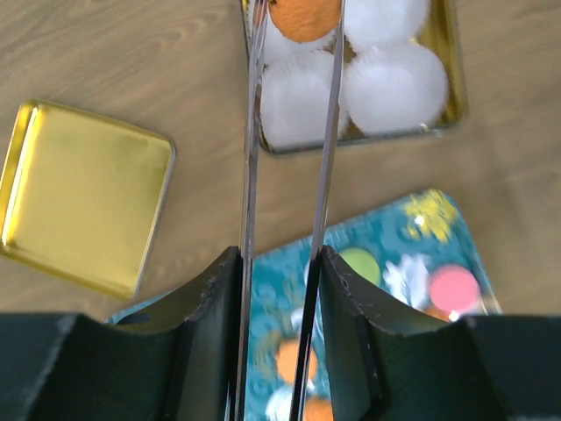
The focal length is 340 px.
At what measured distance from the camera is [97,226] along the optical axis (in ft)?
1.193

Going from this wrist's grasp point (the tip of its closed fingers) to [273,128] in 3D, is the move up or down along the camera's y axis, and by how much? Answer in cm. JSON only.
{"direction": "up", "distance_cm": 9.8}

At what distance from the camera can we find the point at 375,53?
302mm

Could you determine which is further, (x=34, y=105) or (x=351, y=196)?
(x=34, y=105)

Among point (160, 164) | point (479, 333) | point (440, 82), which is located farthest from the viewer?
point (160, 164)

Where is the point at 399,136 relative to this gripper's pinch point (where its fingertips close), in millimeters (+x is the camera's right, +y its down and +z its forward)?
(104, -85, 151)

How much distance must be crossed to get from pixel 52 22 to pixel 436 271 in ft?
1.544

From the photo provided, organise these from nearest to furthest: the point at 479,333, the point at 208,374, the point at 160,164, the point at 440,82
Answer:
the point at 479,333
the point at 208,374
the point at 440,82
the point at 160,164

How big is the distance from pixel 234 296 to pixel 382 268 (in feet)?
0.785

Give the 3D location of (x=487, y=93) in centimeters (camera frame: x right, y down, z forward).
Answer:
(19.1, -11.2, 31.7)

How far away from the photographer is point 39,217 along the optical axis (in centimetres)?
37.1

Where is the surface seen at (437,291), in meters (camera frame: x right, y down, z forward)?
(0.144, 0.073, 0.319)

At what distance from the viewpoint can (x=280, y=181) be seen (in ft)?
1.120

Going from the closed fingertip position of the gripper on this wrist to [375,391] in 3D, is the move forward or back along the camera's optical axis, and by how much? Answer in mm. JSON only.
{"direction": "back", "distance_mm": 88}

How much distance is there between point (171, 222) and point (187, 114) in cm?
11.2

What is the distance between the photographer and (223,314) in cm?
9.9

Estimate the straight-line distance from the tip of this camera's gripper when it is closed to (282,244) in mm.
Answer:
194

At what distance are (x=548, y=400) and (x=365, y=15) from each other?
34.4 centimetres

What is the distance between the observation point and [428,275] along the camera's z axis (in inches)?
12.76

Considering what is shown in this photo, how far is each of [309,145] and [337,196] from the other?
0.056m

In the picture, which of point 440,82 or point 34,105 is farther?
point 34,105

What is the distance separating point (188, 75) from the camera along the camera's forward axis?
1.140ft

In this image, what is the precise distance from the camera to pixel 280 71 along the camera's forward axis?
316mm

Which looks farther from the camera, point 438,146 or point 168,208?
point 168,208

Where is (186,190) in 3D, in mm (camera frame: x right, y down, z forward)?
(-100, -23, 352)

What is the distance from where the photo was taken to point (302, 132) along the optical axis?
1.071 ft

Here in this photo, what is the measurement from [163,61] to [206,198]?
14.8cm
